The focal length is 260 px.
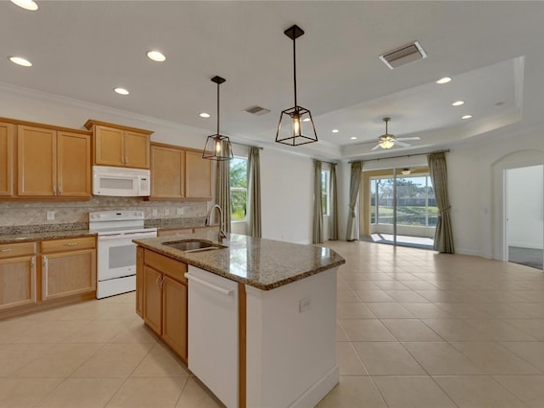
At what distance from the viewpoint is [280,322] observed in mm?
1520

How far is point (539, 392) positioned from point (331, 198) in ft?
23.5

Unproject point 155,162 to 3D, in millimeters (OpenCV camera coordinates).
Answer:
(-1933, -693, 4398)

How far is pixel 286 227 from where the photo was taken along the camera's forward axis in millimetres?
7264

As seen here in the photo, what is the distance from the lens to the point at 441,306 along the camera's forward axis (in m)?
3.27

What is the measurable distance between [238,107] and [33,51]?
2.28 m

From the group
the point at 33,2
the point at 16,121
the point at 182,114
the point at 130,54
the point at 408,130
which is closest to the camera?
the point at 33,2

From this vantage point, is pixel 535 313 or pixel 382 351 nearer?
pixel 382 351

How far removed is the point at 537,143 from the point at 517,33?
3.97 metres

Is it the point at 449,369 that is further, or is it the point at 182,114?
the point at 182,114

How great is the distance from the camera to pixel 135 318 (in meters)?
3.04

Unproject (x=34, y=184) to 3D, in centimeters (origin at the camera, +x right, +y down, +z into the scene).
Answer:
(-298, -25, 335)

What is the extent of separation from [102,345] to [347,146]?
743 centimetres

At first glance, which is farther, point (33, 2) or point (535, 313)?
point (535, 313)

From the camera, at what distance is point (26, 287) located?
310cm

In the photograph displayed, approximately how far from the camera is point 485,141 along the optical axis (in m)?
5.87

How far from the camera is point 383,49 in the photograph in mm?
2426

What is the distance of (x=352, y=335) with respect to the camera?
261cm

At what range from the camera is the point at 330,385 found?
1877mm

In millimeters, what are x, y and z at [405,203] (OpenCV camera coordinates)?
(4008, -12, 7695)

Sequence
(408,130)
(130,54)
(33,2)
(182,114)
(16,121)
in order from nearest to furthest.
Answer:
(33,2) < (130,54) < (16,121) < (182,114) < (408,130)

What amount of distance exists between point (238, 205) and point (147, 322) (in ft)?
12.1

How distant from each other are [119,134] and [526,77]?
5.28m
